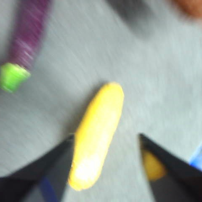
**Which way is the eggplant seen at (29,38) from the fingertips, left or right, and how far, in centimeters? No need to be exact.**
left 9

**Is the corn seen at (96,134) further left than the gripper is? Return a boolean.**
true

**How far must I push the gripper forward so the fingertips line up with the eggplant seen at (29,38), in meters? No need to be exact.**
0.12

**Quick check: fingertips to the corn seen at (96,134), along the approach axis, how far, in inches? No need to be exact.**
3

